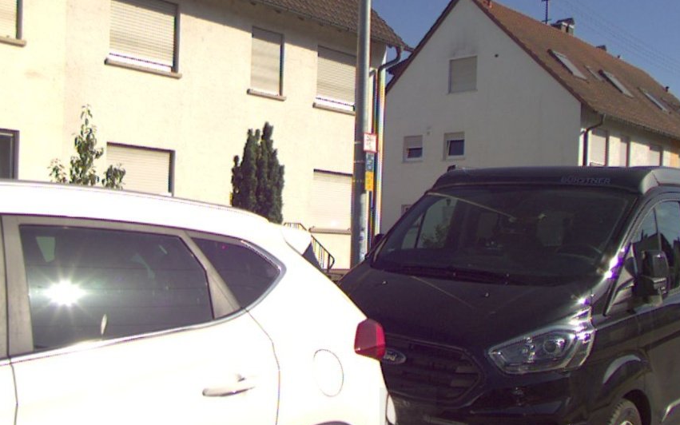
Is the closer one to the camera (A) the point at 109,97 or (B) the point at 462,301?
(B) the point at 462,301

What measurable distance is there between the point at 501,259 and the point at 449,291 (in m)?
0.56

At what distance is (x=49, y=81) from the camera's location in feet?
41.2

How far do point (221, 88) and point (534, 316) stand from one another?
11937mm

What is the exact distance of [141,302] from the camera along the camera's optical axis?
99.3 inches

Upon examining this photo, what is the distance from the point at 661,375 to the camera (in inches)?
204

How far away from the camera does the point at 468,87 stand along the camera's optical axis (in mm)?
31673

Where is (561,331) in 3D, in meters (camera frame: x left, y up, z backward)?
(-1.15, -0.63, -4.56)

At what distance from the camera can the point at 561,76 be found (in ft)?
97.2

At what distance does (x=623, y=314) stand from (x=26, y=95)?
1011 centimetres

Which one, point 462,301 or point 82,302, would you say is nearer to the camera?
point 82,302

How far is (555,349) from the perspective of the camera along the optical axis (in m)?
4.62

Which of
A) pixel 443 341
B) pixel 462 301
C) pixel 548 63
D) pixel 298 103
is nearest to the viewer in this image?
pixel 443 341

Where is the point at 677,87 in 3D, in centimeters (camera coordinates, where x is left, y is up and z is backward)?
(-1672, 604, -4510)

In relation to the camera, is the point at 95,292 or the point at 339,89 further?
the point at 339,89

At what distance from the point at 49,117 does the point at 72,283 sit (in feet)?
36.5

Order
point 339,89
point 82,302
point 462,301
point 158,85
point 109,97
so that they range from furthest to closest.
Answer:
point 339,89 → point 158,85 → point 109,97 → point 462,301 → point 82,302

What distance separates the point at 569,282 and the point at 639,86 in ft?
112

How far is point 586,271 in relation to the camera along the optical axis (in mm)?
4962

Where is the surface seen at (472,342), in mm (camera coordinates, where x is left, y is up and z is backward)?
(-700, -687, -4546)

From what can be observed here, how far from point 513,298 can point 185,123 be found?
11033mm

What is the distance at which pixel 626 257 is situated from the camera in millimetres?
5076

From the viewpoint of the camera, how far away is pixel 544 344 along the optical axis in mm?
4645
